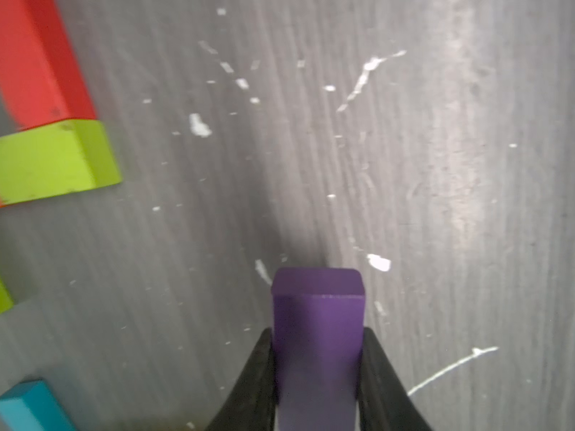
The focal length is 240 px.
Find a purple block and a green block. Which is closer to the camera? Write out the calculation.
Purple block: pixel (317, 295), depth ≈ 7.4 cm
Green block: pixel (56, 159), depth ≈ 11.0 cm
Depths: 7.4 < 11.0
Closer: purple block
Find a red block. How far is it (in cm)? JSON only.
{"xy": [46, 99], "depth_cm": 10.3}
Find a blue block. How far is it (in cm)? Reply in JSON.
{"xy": [27, 407], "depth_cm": 17.0}
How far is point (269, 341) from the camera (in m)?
0.08
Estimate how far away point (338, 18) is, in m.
0.09
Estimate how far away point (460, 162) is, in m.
0.10
